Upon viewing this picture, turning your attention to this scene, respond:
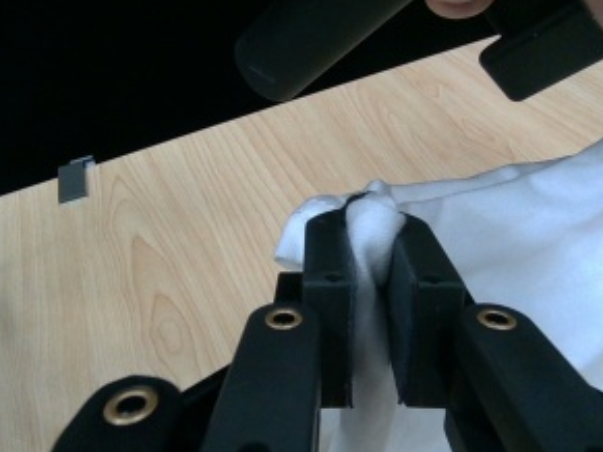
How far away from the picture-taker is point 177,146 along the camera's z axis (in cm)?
39.0

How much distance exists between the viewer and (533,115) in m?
0.380

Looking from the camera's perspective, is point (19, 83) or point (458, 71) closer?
point (458, 71)

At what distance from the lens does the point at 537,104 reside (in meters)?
0.389

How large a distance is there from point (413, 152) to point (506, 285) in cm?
26.7

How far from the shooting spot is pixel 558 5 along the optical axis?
9.8 centimetres

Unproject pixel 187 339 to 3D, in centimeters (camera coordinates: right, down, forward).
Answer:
(-6.6, 6.6, 26.5)

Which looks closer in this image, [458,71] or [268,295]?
[268,295]

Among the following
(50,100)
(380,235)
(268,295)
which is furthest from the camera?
(50,100)

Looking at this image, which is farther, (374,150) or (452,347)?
(374,150)

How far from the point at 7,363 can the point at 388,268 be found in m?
0.265

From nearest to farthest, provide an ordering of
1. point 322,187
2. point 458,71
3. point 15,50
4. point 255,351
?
point 255,351 < point 322,187 < point 458,71 < point 15,50

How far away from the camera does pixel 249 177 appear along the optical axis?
0.356 meters

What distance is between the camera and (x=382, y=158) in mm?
357

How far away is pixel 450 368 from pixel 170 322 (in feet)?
0.744

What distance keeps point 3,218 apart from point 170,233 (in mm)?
137

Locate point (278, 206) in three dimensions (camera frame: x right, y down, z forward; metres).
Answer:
(-0.016, -0.014, 0.331)

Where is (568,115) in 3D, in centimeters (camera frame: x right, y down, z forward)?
(22.9, -9.5, 37.7)

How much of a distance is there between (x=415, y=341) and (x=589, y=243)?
6.1 cm

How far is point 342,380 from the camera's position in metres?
0.079

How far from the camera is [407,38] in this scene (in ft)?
3.464

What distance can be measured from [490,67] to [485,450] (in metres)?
0.085

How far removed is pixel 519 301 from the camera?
0.335 ft
